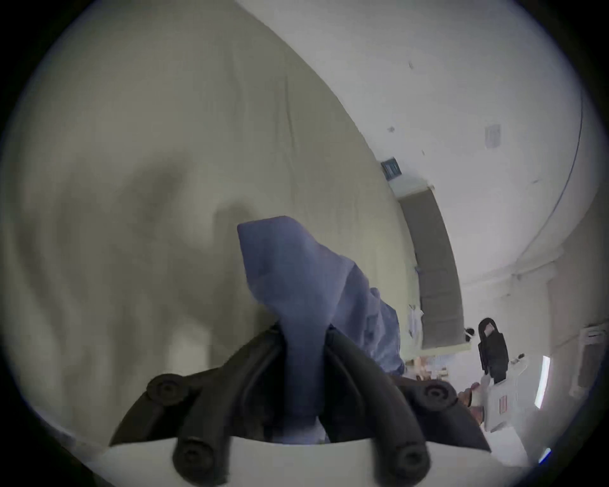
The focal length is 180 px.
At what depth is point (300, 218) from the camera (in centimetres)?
21.2

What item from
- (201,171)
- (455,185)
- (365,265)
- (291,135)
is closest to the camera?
(201,171)

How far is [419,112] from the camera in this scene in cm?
71.4

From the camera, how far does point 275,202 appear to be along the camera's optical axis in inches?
7.19

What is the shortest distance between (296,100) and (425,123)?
1001 mm

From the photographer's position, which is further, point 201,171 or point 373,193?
point 373,193

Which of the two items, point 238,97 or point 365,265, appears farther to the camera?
point 365,265

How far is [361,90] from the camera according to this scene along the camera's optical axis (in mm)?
682

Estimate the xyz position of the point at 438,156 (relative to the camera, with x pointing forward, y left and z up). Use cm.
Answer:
(95.1, -95.2, 62.5)

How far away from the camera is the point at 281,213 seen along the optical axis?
7.34 inches

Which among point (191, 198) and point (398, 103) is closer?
point (191, 198)

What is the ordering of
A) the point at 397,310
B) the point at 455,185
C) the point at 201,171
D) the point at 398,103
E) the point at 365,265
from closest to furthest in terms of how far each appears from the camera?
the point at 201,171, the point at 365,265, the point at 397,310, the point at 398,103, the point at 455,185

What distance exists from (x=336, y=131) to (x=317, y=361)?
510 millimetres

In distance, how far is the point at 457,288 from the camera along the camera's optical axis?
0.800 meters

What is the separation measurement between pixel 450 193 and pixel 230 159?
1.784 m

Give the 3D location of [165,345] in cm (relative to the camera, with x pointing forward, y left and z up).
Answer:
(7.8, 8.7, -6.3)

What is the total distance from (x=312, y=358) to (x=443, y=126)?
134.8 centimetres

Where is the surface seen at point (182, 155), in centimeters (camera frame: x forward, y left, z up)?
(10.6, 9.4, 6.8)

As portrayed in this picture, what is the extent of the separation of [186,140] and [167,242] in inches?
3.33

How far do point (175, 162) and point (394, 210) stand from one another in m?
1.008

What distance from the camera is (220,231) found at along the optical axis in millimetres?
128

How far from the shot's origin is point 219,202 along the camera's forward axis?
0.428ft

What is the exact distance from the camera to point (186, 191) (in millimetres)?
108
